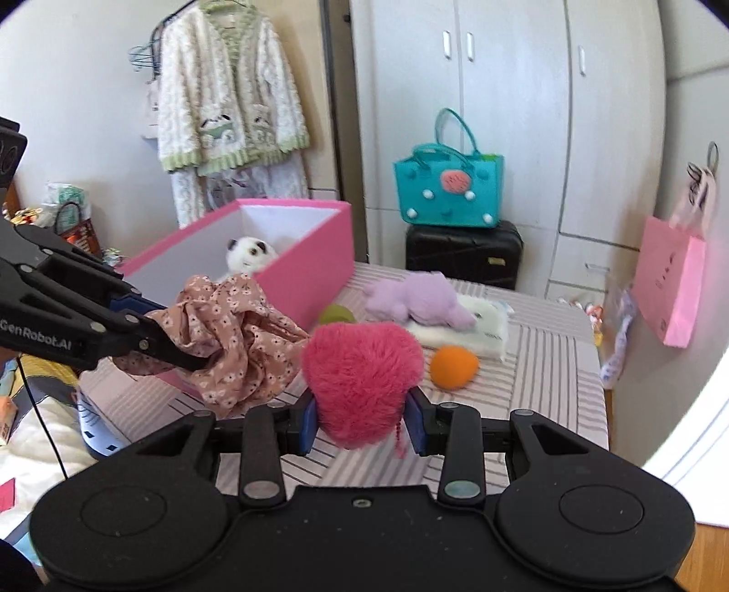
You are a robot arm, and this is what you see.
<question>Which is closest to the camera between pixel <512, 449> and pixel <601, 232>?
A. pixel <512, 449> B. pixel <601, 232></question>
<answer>A</answer>
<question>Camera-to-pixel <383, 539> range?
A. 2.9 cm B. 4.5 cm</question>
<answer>B</answer>
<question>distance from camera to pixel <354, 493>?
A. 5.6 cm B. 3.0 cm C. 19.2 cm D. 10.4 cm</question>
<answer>A</answer>
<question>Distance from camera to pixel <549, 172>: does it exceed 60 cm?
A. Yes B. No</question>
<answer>A</answer>
